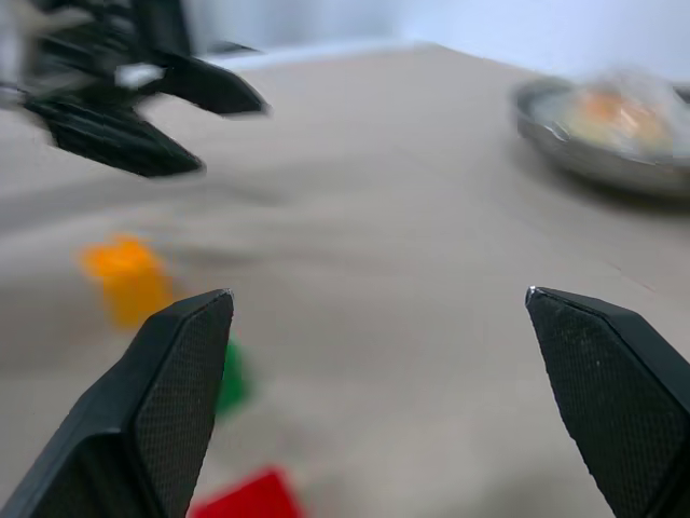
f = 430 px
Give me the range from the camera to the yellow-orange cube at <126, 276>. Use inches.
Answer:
8.4in
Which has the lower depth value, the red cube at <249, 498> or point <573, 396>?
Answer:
Point <573, 396>
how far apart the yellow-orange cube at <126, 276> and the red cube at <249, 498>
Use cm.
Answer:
13.5cm
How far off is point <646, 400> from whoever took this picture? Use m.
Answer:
0.063m
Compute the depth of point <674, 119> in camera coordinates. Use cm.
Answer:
33.4cm
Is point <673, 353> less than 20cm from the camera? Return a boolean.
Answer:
True
